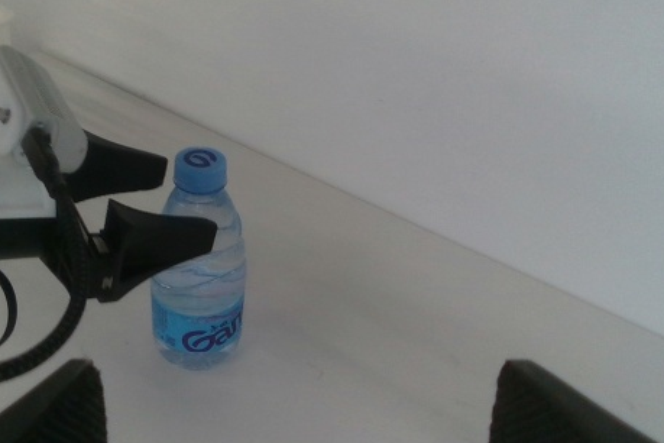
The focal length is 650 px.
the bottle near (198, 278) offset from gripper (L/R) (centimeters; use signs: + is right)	-5
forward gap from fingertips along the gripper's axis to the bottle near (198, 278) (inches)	11
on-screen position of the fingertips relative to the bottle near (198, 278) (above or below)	below
